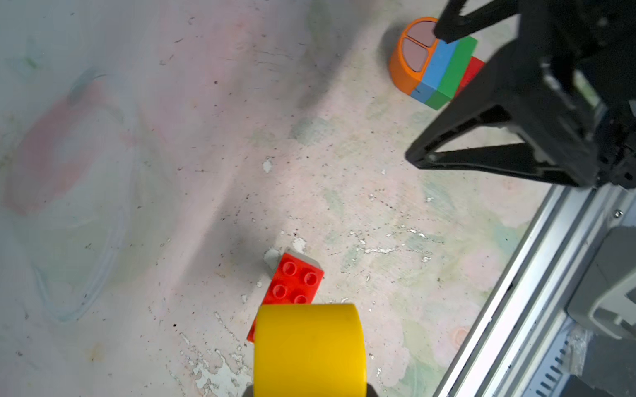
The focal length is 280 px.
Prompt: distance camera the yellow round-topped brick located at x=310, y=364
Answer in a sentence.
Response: The depth is 7.3 centimeters.

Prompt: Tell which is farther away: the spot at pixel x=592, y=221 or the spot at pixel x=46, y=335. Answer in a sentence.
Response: The spot at pixel x=592, y=221 is more distant.

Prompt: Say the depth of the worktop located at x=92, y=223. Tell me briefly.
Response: Looks like 30.9 centimeters.

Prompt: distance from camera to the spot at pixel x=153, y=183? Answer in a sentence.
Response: That's 31.6 centimeters.

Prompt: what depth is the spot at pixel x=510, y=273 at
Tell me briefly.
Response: 33.8 centimeters.

